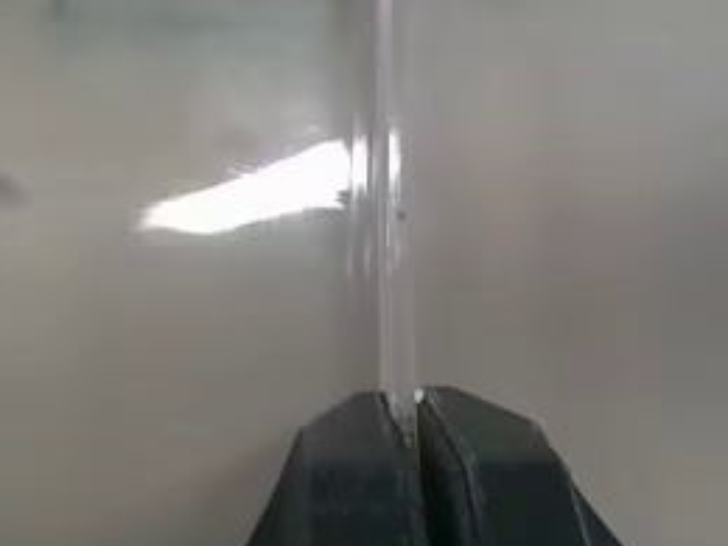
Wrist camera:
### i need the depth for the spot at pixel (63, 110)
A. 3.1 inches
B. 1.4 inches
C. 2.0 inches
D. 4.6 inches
D

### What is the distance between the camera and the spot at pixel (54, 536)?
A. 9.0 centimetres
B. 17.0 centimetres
A

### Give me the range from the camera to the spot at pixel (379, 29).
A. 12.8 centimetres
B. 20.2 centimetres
A

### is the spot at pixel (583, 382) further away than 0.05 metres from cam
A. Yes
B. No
A

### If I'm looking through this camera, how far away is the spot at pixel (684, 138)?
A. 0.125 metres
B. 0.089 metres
A

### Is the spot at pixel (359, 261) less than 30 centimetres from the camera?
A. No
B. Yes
B

